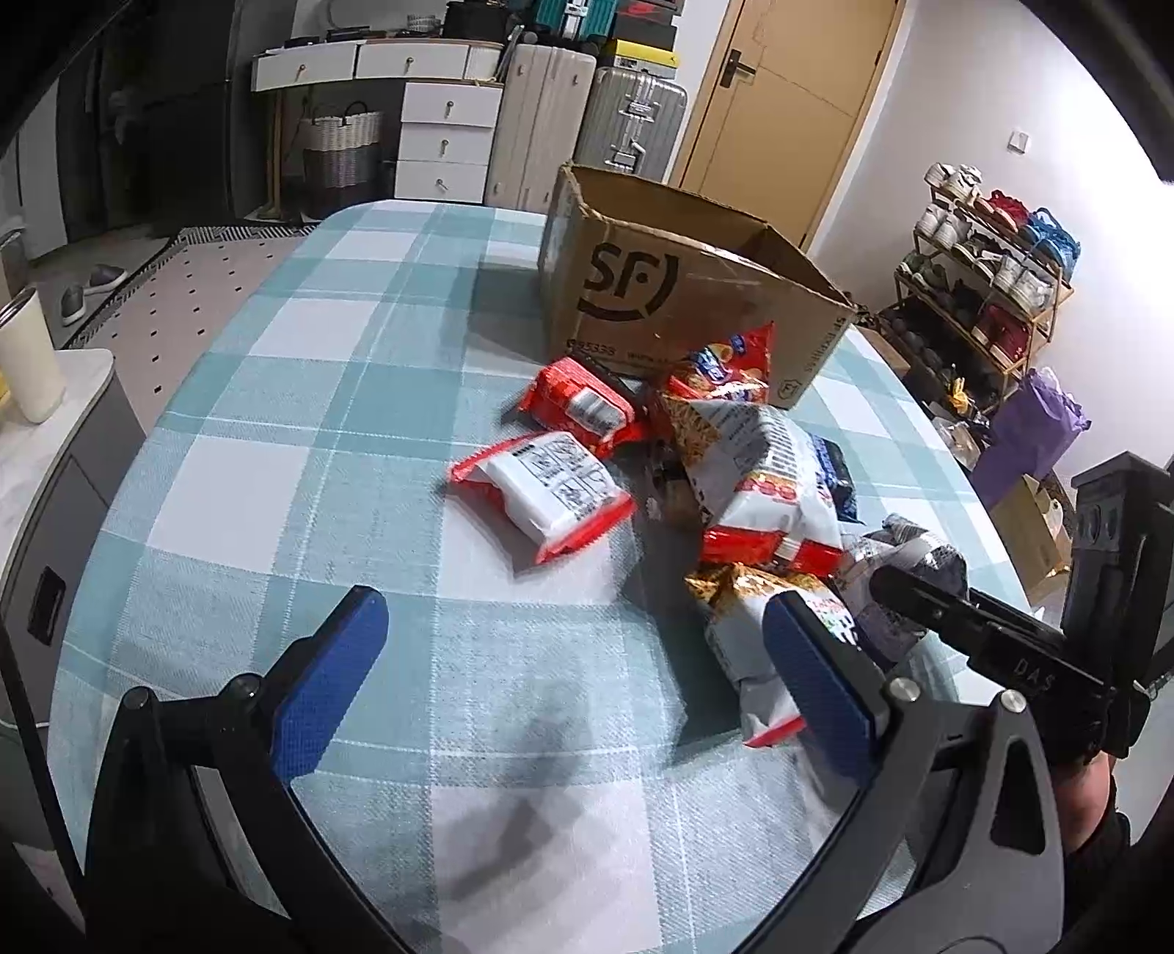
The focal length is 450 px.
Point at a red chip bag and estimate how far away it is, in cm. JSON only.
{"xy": [564, 398], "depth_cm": 27.5}
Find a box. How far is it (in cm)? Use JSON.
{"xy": [650, 273], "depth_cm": 29.2}
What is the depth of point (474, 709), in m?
0.170
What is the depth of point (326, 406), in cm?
26.4
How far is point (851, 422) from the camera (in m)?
0.423
